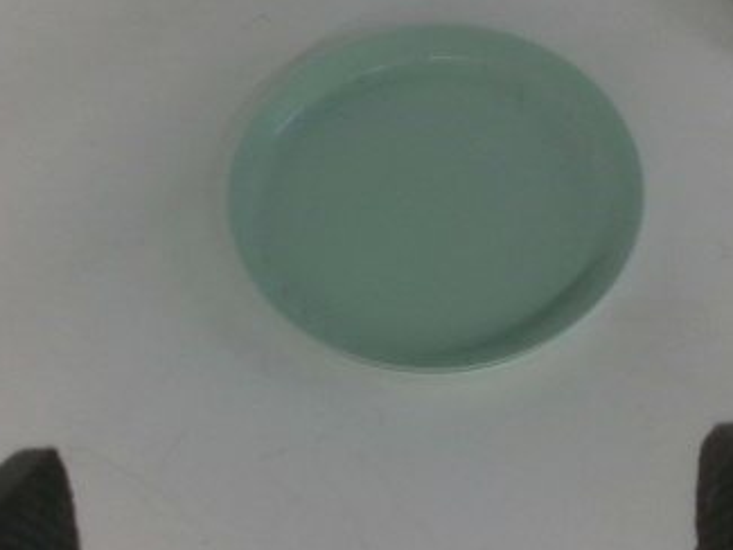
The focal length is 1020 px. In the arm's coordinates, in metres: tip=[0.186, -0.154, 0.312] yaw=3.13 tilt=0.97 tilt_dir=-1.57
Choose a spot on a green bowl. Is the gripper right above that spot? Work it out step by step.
Green bowl: pixel (434, 194)
Where the gripper would land: below the image
Gap right in the image ≈ 0.023 m
Gap up in the image ≈ 0.250 m
Image right, in the arm's axes = (cos(yaw), sin(yaw)) = (cos(3.13), sin(3.13)) = (-1.000, 0.012)
Image up, in the arm's axes = (-sin(yaw), cos(yaw)) = (-0.012, -1.000)
Move = gap right * image right + gap up * image up = 0.023 * (-1.000, 0.012) + 0.250 * (-0.012, -1.000) = (-0.026, -0.250) m
Target = tip + move = (0.186, -0.154) + (-0.026, -0.250) = (0.160, -0.404) m
Distance to move = sqrt((-0.026)^2 + (-0.250)^2) = 0.251 m
Lined up (within 0.02 m)? 0.251 >= 0.02, so no
